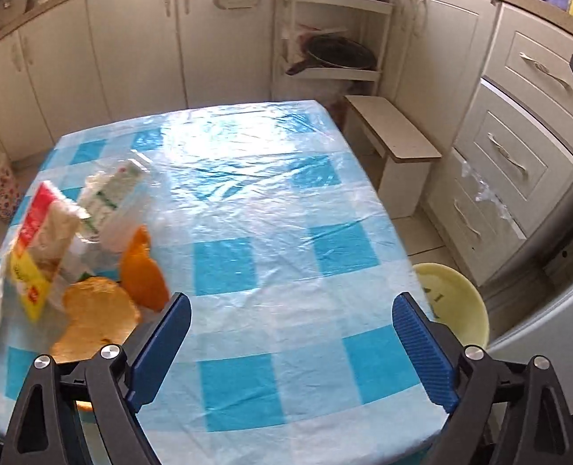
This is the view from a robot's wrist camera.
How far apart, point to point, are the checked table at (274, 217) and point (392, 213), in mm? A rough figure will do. 659
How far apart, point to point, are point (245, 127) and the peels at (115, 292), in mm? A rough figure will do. 288
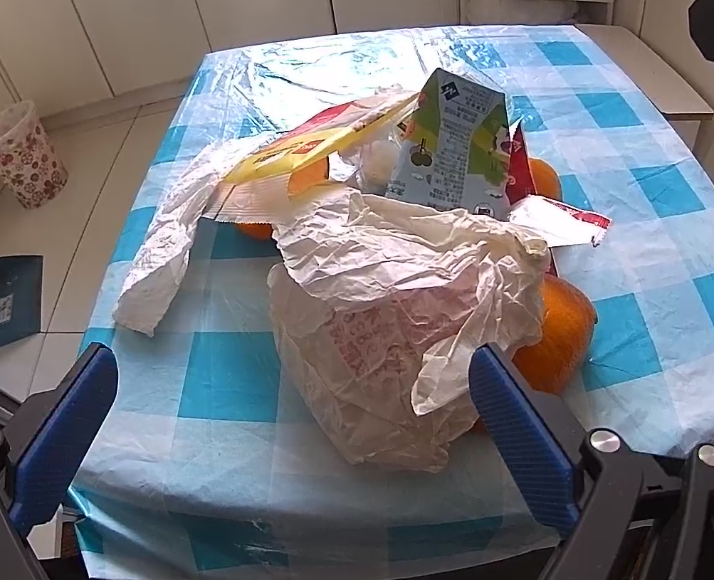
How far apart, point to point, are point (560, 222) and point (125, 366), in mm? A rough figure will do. 261
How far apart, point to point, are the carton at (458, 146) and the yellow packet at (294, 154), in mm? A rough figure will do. 89
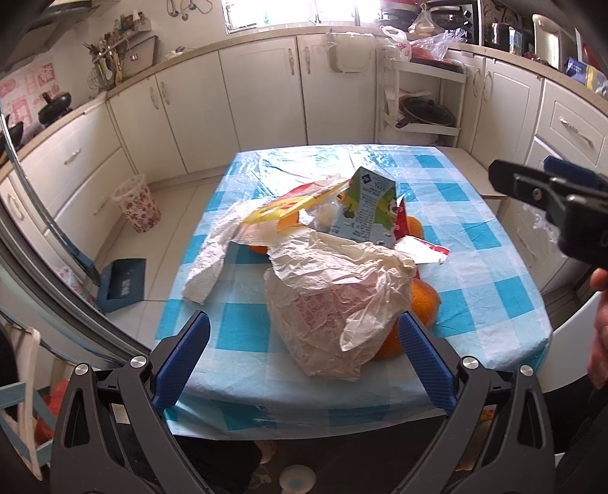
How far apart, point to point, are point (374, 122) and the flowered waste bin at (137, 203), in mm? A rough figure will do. 1277
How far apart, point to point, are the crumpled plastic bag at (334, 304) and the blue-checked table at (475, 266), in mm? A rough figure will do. 221
